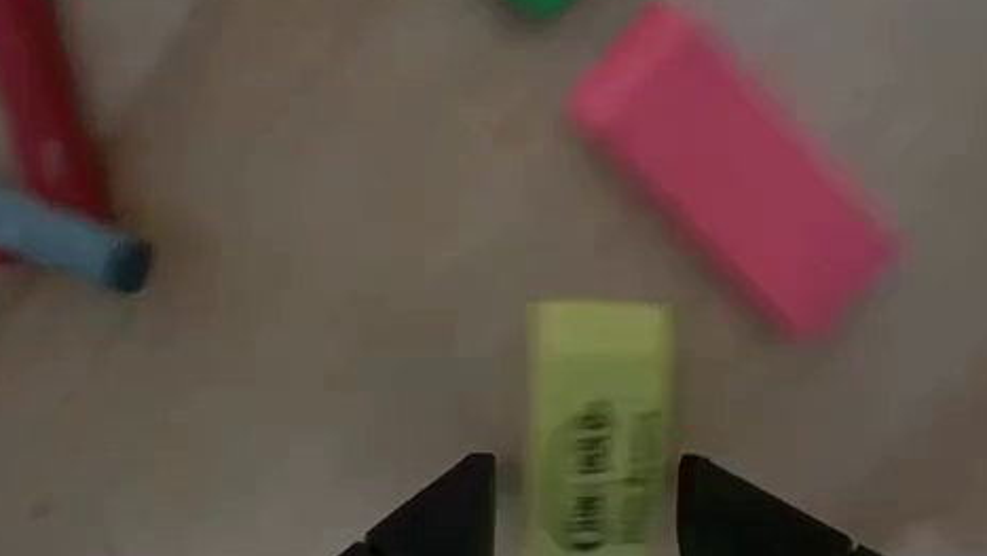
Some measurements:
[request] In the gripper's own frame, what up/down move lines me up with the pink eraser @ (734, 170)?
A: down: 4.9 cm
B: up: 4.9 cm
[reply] B: up: 4.9 cm
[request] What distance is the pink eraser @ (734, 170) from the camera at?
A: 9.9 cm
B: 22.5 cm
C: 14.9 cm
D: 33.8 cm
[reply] A: 9.9 cm
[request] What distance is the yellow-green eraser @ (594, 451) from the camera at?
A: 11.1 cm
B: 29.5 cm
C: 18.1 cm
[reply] A: 11.1 cm
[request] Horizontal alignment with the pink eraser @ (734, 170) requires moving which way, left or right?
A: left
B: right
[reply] B: right
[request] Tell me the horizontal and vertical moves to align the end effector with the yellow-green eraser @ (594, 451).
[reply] right: 0.0 cm, then up: 0.5 cm
